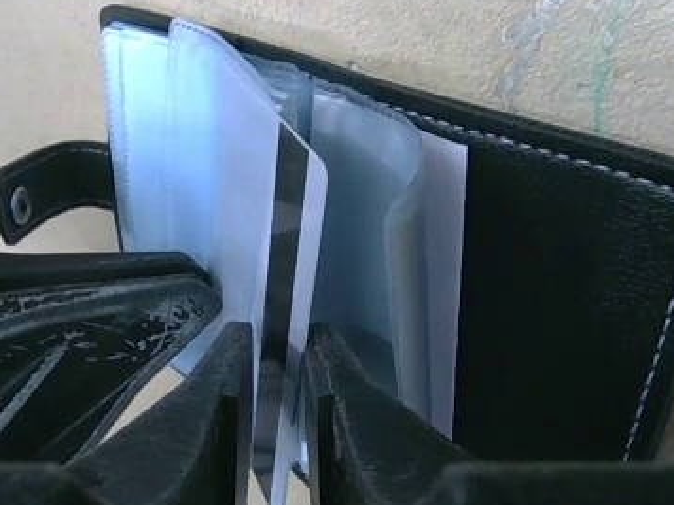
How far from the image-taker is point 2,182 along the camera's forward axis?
185 mm

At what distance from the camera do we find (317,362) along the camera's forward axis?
0.389ft

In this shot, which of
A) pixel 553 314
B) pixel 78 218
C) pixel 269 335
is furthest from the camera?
pixel 78 218

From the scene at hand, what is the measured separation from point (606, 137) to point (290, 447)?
0.270ft

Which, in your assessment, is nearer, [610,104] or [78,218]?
[610,104]

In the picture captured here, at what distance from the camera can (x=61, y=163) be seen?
202 millimetres

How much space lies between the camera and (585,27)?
104 mm

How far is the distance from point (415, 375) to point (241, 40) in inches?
3.10

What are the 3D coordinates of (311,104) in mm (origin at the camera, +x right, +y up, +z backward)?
(-5, 27, -138)

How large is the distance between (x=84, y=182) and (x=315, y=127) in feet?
0.324

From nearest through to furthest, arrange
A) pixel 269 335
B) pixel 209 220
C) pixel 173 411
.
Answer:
1. pixel 173 411
2. pixel 269 335
3. pixel 209 220

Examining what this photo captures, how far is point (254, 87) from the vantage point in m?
0.138

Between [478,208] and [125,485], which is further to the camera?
[478,208]

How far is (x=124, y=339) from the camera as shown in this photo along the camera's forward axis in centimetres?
16.4

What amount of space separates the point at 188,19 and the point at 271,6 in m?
0.029

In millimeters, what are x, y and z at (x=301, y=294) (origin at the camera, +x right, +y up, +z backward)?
(-6, -7, -133)

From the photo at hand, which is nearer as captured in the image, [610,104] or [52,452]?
[610,104]

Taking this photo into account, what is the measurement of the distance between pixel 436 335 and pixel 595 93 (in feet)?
0.164

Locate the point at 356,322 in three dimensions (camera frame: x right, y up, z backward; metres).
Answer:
(0.004, -0.013, -0.141)

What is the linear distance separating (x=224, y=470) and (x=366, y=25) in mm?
83

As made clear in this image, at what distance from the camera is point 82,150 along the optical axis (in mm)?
206

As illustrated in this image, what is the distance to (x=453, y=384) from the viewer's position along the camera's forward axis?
13.5 cm

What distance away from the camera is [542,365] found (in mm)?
120
